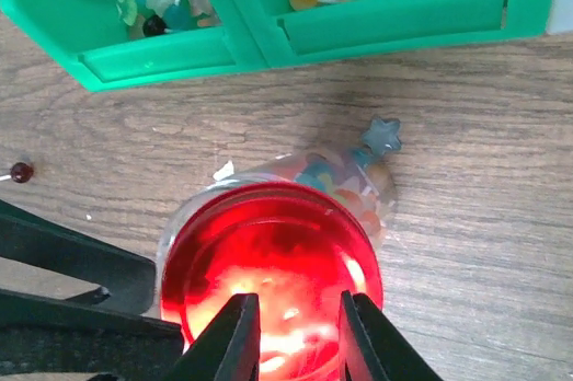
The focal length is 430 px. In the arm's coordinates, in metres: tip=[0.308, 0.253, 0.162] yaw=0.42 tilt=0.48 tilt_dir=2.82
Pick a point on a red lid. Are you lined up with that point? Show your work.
Red lid: pixel (279, 241)
Going straight down, the gripper lands at: (325, 285)
Offset right in the picture ≈ -0.013 m
Offset up in the picture ≈ 0.011 m
Picture right, in the arm's axes = (cos(yaw), sin(yaw)) = (cos(0.42), sin(0.42)) = (0.913, 0.408)
Picture up, in the arm's axes = (-sin(yaw), cos(yaw)) = (-0.408, 0.913)
Move = offset right * picture right + offset up * picture up = -0.013 * (0.913, 0.408) + 0.011 * (-0.408, 0.913) = (-0.016, 0.005) m
Goal = tip + move = (0.308, 0.253) + (-0.016, 0.005) = (0.292, 0.258) m
Length of the move = sqrt((-0.016)^2 + 0.005^2) = 0.017 m
Lined up (within 0.02 m)? 0.017 < 0.02, so yes
